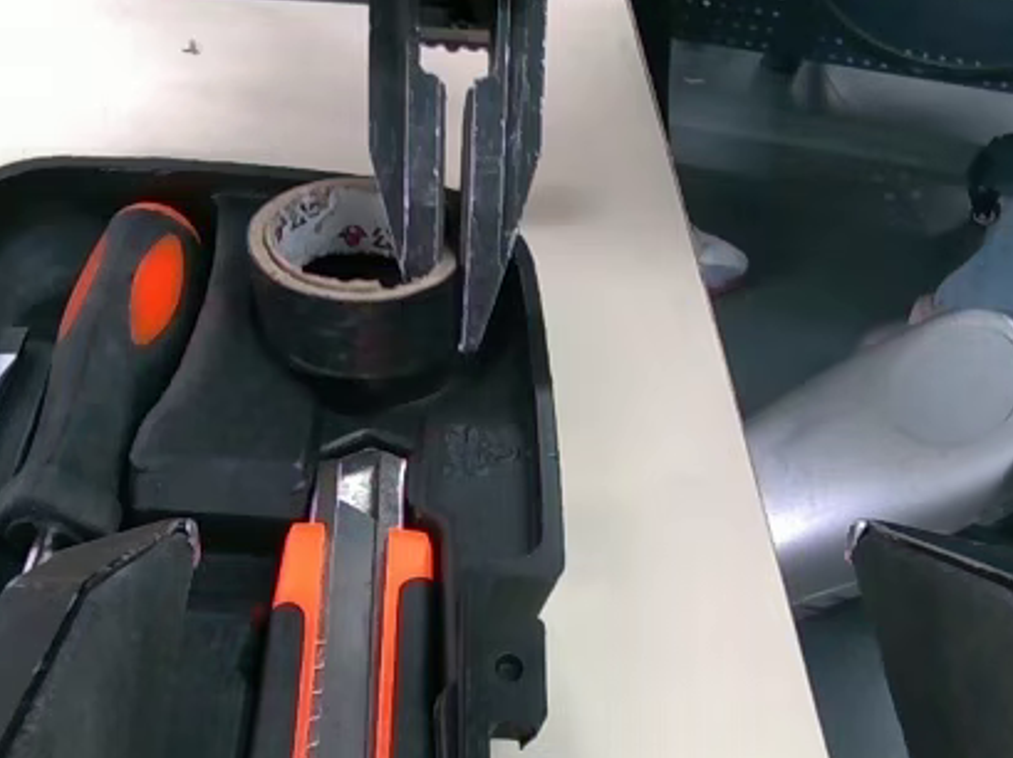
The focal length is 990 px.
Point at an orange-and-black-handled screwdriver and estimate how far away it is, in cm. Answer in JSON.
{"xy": [132, 305], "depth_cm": 20.8}
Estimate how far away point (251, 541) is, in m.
0.194
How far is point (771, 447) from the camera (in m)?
0.442
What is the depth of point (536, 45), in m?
0.186
